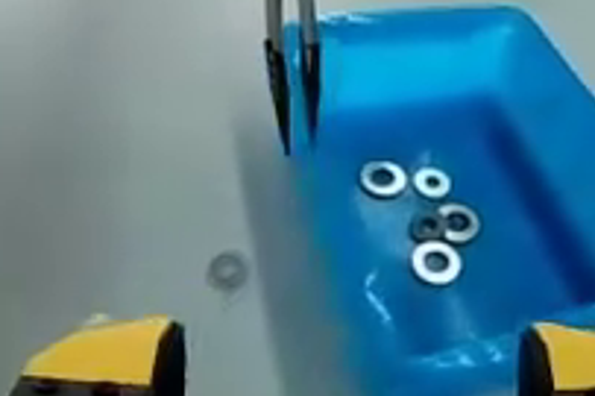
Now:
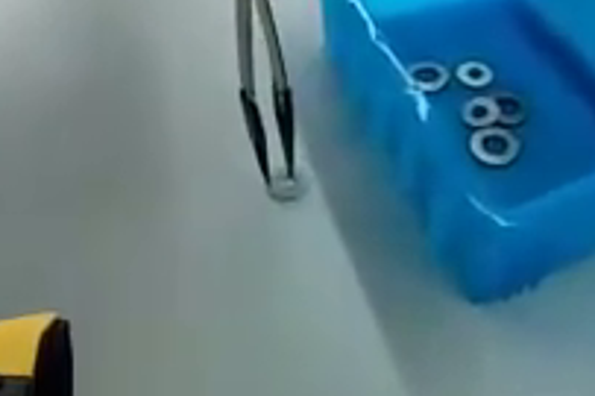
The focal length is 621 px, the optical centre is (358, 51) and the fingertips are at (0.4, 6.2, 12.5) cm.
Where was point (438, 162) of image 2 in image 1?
[374, 275]
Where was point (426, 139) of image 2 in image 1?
[368, 248]
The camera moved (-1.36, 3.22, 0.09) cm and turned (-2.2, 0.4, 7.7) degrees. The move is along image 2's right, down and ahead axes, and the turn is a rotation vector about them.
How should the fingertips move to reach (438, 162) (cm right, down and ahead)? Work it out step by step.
Same point in image 1: (374, 275)
Lens distortion: too large to triangulate
Depth ≈ 17.7 cm
Right of the camera = (x − centre x) × depth ÷ focal length = (438 − 358) × 17.7 ÷ 621 = 2.3 cm
Down from the camera = (y − centre y) × depth ÷ focal length = (162 − 51) × 17.7 ÷ 621 = 3.2 cm
Offset = (right, down, depth) − fingertips = (2.3, 3.2, 17.7) − (0.4, 6.2, 12.5) = (1.9, -3.0, 5.2) cm
Would the fingertips close on that exact spot? no
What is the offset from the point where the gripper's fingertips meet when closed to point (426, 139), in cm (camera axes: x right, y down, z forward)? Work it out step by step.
Same point in image 1: (368, 248)
Lens distortion: too large to triangulate
Depth ≈ 18.3 cm
Right of the camera = (x − centre x) × depth ÷ focal length = (426 − 358) × 18.3 ÷ 621 = 2.0 cm
Down from the camera = (y − centre y) × depth ÷ focal length = (139 − 51) × 18.3 ÷ 621 = 2.6 cm
Offset = (right, down, depth) − fingertips = (2.0, 2.6, 18.3) − (0.4, 6.2, 12.5) = (1.6, -3.6, 5.8) cm
Would the fingertips close on that exact spot? no
